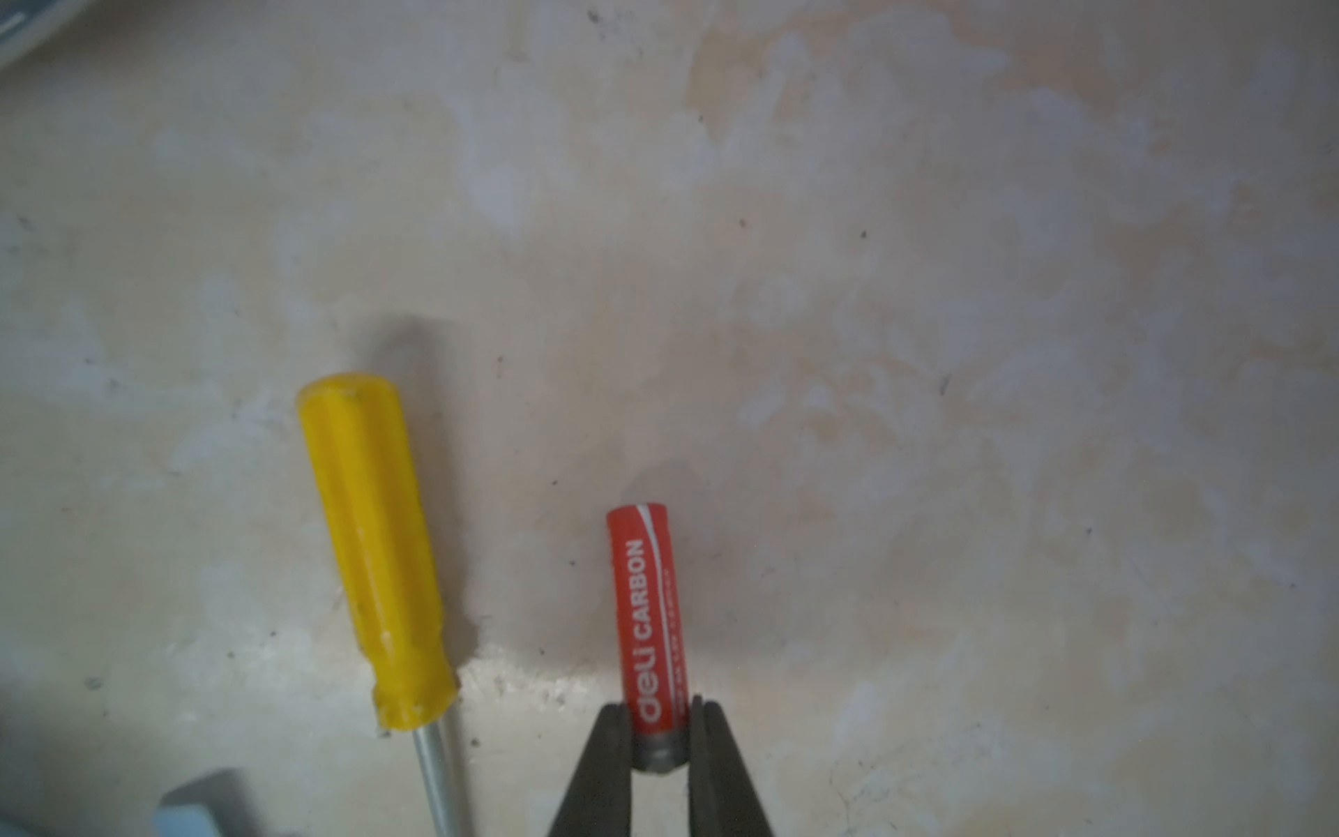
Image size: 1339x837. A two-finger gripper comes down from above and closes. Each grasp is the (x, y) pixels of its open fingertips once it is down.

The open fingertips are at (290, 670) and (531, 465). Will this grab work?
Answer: Yes

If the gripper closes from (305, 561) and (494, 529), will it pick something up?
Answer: Yes

